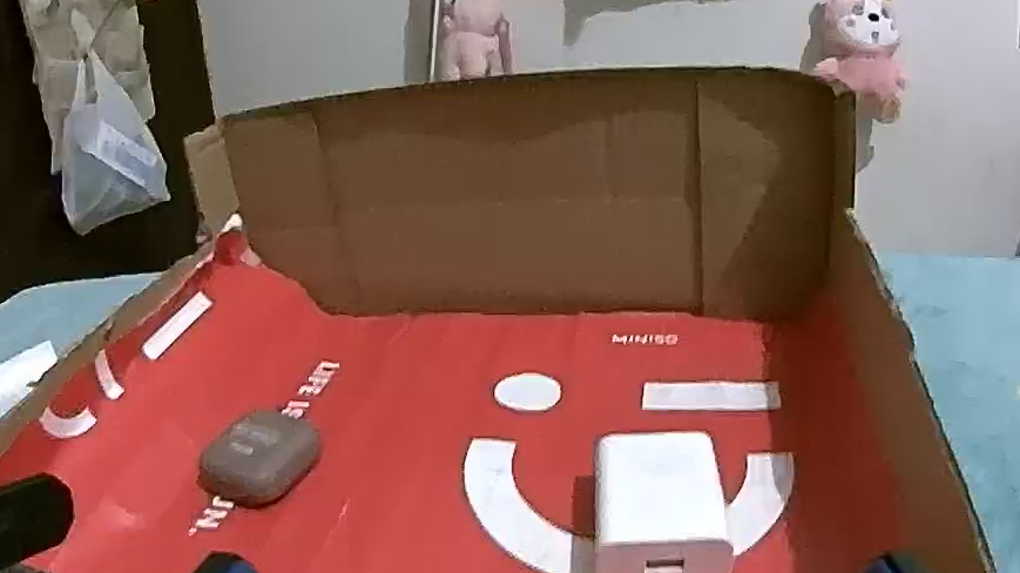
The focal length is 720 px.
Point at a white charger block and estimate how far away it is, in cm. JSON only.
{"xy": [662, 534], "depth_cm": 22.7}
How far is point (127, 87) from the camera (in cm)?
118.3
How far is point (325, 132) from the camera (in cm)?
38.7
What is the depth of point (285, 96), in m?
1.49
